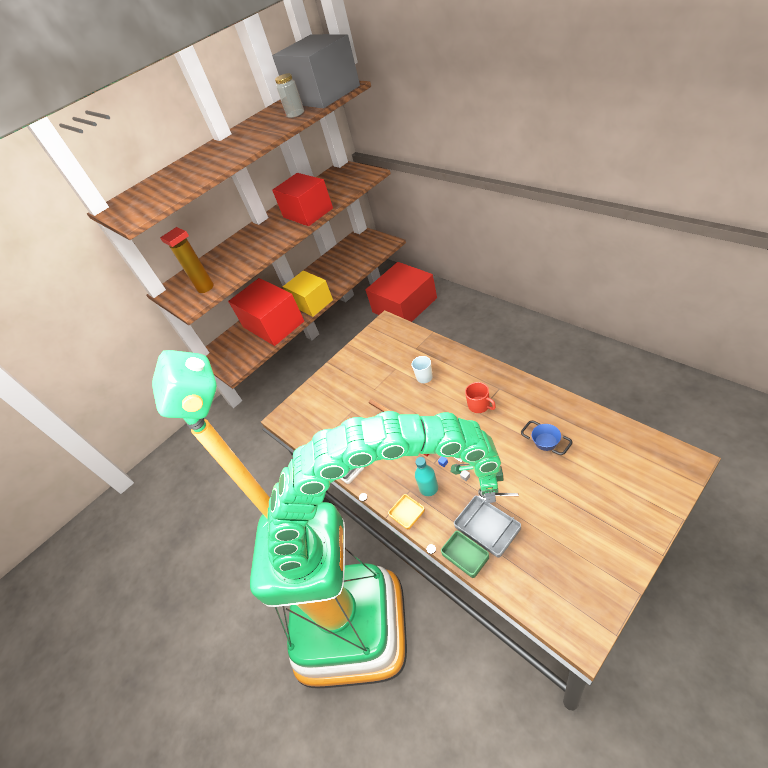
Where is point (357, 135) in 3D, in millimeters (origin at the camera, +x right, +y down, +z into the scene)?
(-181, -1697, 3412)

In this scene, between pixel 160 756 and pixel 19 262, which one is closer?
pixel 160 756

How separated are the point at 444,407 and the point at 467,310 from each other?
168.9 cm

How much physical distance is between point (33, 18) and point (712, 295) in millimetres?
2807

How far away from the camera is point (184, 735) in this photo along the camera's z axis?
7.113 feet

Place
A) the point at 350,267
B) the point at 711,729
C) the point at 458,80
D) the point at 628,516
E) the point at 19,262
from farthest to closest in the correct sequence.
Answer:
the point at 350,267 > the point at 458,80 > the point at 19,262 > the point at 711,729 > the point at 628,516

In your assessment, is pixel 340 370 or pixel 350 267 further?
pixel 350 267

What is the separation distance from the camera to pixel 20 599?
2804 mm

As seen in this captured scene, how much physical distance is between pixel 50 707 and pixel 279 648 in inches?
45.11

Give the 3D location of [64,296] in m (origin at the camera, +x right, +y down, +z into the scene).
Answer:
(-1.643, -0.450, 2.569)

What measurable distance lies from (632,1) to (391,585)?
2.508 meters

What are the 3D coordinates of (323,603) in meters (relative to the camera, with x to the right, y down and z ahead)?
(-0.219, 0.794, 1.806)

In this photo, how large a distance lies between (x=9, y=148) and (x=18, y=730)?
2655mm

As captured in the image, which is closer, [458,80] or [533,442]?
[533,442]

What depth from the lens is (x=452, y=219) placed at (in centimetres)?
332.9

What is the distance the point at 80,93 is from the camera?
37.9cm

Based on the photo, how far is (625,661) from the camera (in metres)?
1.987

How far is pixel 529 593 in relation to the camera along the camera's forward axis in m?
1.480

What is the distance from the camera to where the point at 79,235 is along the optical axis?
2506mm

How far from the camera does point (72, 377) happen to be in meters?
2.760

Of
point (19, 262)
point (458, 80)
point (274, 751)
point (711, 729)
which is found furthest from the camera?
point (458, 80)

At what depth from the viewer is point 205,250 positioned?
302.4cm

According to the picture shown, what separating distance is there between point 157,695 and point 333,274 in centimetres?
251.4
